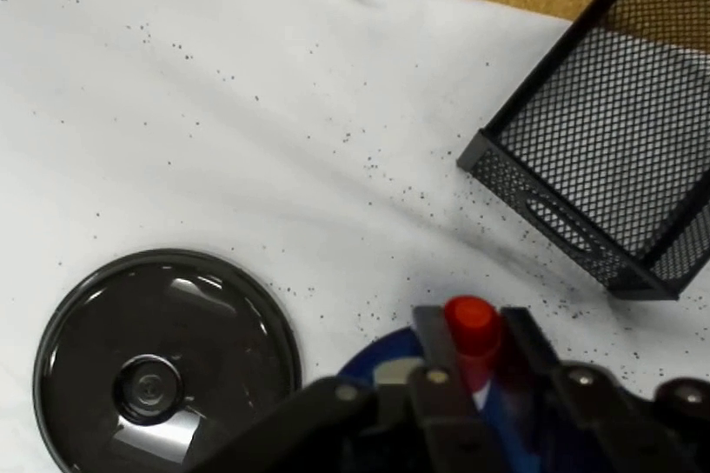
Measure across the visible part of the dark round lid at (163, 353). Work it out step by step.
Real size ≈ 11.7 cm
Opposite edges: (44, 442), (258, 285)
Apparent size = sqrt((258 - 44)^2 + (442 - 285)^2) = 265 px
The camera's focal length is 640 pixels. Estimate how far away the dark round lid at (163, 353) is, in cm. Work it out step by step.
Distance from the camera = focal length * real size / apparent size = 640 * 11.7 / 265 = 28.3 cm
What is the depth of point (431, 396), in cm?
12.1
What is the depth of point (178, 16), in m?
0.299
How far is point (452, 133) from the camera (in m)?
0.297
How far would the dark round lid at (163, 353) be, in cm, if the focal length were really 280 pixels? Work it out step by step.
Distance from the camera = focal length * real size / apparent size = 280 * 11.7 / 265 = 12.4 cm
